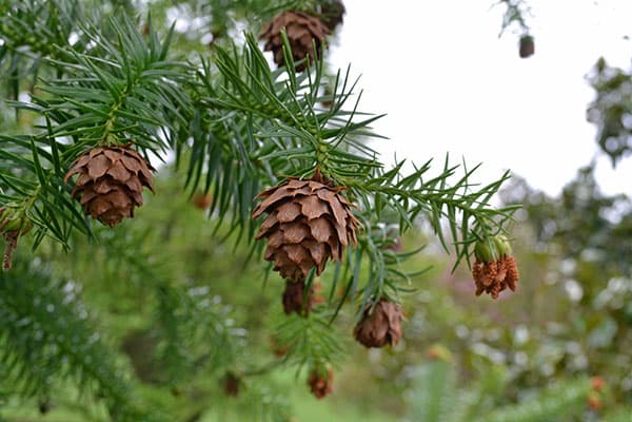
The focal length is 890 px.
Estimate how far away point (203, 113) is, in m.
0.38
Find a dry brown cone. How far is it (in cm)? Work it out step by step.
Position in the image: (304, 226)
Opposite edges: (280, 273), (326, 184)
Apparent size = √((326 − 280)² + (273 − 184)²) = 100 px
Actual size ≈ 3.3 cm
Depth = focal length × actual size / apparent size = 890 × 3.3 / 100 = 29.4 cm
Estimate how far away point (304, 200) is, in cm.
29.2
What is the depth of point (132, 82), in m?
0.34
